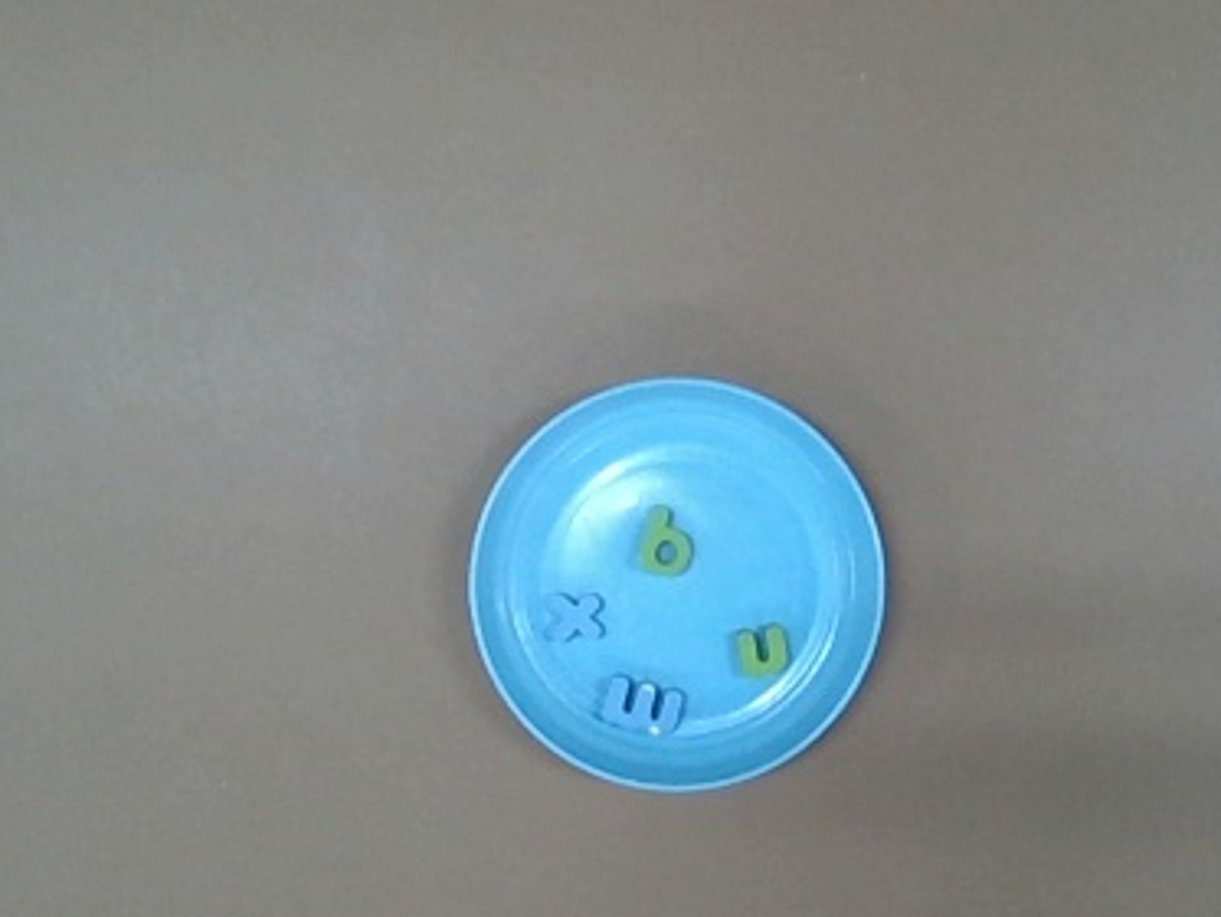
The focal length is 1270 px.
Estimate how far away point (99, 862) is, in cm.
63.6
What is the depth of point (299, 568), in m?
0.63
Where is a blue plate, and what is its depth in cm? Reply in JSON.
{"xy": [787, 473], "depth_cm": 62.5}
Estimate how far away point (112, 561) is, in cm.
62.8
